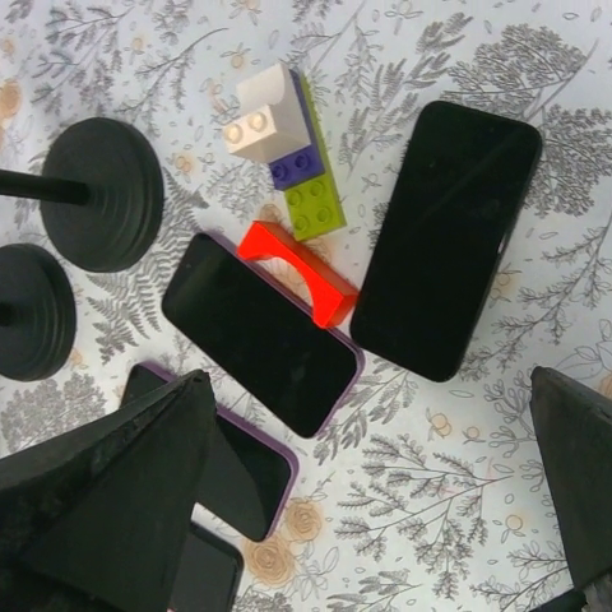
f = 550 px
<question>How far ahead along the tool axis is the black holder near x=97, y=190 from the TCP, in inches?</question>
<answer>It's 9.2 inches.</answer>
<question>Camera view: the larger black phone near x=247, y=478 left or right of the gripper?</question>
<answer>Easy: left.</answer>
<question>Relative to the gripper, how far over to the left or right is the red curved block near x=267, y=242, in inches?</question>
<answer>Estimate: 2.5 inches to the left.</answer>
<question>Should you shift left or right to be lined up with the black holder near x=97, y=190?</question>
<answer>For the black holder near x=97, y=190, it's left.</answer>
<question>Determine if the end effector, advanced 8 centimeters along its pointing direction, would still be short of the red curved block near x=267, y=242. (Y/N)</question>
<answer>Y</answer>
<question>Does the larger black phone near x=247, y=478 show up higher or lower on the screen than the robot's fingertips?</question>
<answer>In the picture, the larger black phone near x=247, y=478 appears lower than the robot's fingertips.</answer>
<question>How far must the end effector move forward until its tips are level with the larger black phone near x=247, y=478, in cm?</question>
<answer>The larger black phone near x=247, y=478: 6.9 centimeters.</answer>
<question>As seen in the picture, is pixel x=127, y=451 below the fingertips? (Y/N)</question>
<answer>Y.</answer>
